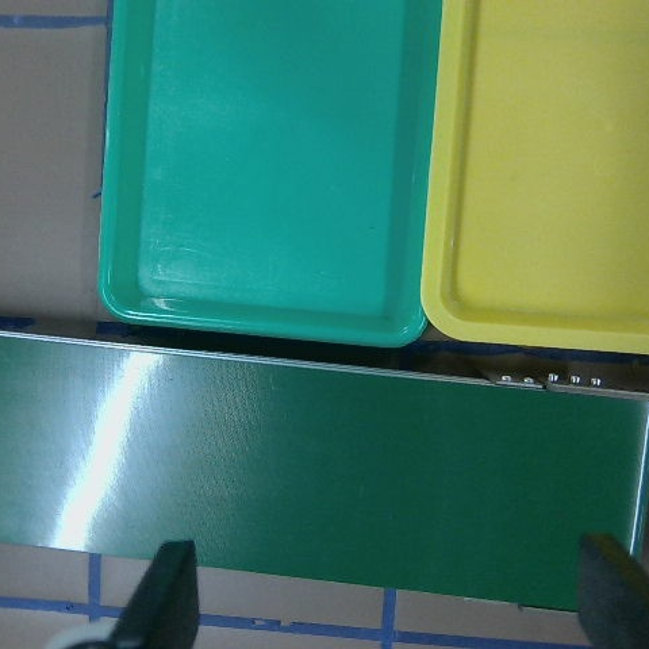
Horizontal alignment with the green tray @ <269, 127> requires moving which way, left or right? Hmm, left.
What distance along the pointing axis separates the jaws from the green tray @ <269, 127>, in cm? About 34.4 centimetres, forward only.
